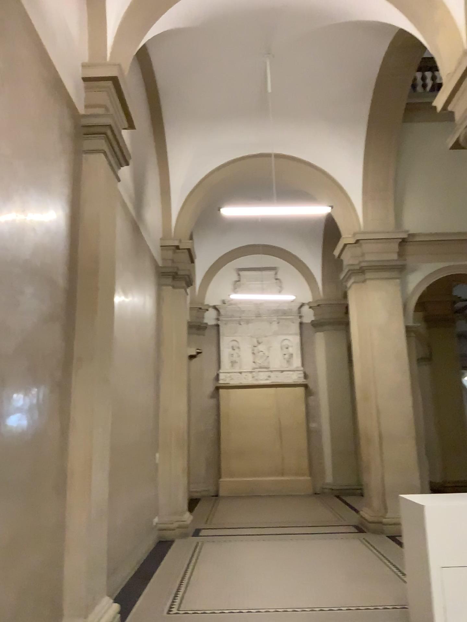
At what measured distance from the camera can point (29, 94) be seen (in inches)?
130

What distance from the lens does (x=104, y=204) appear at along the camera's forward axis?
175 inches

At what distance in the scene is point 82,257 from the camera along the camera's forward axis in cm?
418

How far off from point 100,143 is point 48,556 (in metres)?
3.28

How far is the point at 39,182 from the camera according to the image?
3410 mm

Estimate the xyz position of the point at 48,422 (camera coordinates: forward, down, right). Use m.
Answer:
(3.49, 0.76, -1.25)

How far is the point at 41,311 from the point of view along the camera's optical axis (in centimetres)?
340

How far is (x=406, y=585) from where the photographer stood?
13.8 feet

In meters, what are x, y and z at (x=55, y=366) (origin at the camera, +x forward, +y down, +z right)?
(3.64, 0.40, -1.25)

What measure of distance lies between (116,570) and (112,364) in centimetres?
184

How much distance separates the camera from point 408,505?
159 inches

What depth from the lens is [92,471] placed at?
3965mm

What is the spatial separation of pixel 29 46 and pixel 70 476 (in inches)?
116

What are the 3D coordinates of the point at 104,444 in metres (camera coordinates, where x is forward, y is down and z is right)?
(4.07, 1.06, -1.02)

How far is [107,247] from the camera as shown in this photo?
4371 mm
